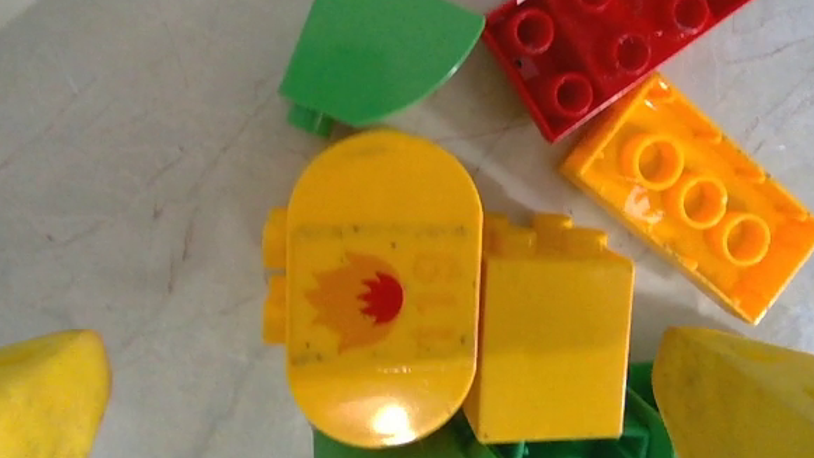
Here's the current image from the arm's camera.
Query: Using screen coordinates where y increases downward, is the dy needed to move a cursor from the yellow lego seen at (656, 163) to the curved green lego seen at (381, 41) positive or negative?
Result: Negative.
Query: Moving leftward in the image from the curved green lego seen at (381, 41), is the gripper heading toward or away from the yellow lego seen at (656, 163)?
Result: Away from.
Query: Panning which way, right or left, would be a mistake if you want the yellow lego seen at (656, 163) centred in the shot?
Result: Left.
